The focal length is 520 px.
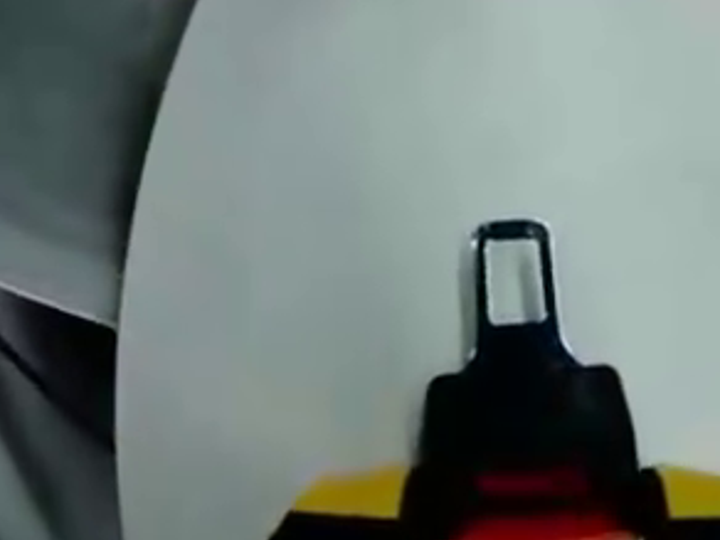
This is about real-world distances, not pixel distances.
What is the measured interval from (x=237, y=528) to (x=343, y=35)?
0.595 feet

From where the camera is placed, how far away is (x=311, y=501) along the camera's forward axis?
9.4 cm

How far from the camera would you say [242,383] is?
15.5cm

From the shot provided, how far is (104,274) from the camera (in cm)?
18.7

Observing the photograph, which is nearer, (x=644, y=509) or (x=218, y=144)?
(x=644, y=509)

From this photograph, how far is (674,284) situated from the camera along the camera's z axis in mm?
132

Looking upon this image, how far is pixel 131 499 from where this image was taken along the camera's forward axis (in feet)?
0.494

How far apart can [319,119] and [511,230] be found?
0.082m

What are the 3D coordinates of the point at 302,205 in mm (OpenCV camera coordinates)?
(-20, -21, 172)

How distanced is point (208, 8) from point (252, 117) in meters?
0.087

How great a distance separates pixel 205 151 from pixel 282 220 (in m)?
0.049

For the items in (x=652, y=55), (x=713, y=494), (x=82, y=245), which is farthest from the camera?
(x=82, y=245)

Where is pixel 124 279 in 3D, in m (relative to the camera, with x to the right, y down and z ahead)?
(-0.090, 0.005, 0.182)

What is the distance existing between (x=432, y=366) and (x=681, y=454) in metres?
0.074

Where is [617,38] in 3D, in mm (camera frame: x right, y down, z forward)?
(95, -91, 168)

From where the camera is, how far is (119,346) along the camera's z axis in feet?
0.562

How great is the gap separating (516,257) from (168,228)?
0.402 feet

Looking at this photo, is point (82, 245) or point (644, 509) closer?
point (644, 509)

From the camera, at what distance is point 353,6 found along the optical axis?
0.670ft

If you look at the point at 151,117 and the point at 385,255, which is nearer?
the point at 385,255

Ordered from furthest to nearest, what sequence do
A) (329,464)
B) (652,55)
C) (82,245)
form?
(82,245) > (652,55) > (329,464)

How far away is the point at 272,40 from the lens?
20.7 centimetres

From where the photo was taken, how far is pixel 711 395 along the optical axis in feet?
0.387
